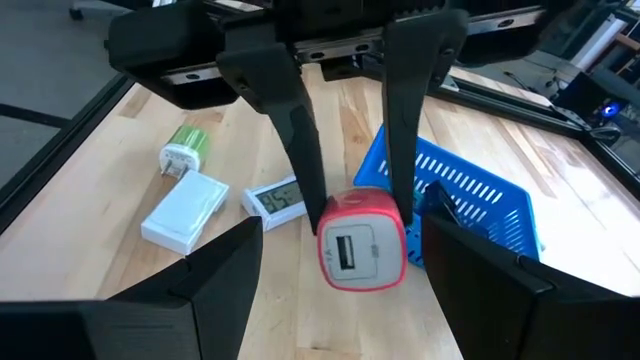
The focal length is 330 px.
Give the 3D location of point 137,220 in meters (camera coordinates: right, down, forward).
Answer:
(-0.128, 0.031, 0.229)

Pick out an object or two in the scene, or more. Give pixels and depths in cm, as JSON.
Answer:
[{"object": "white flat box", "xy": [187, 212], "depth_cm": 22.8}]

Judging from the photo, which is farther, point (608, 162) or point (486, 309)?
point (608, 162)

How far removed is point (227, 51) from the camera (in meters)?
0.117

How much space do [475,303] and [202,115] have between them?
1.035 feet

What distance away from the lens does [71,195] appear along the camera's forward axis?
0.744 feet

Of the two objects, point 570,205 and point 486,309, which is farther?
point 570,205

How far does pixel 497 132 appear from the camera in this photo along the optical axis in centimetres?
52.5

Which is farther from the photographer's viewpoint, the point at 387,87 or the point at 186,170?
the point at 186,170

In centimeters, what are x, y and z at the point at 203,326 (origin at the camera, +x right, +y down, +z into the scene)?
(-2.2, 2.9, 6.2)

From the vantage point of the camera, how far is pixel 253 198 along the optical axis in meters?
0.256

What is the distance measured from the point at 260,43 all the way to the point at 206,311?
0.302ft

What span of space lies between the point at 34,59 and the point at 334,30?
1961mm

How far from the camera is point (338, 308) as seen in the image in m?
0.228

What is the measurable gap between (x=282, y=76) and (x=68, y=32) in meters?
2.219

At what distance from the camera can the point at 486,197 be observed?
1.043 ft

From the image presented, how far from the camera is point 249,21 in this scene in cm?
12.5

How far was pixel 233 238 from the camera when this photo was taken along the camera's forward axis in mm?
86
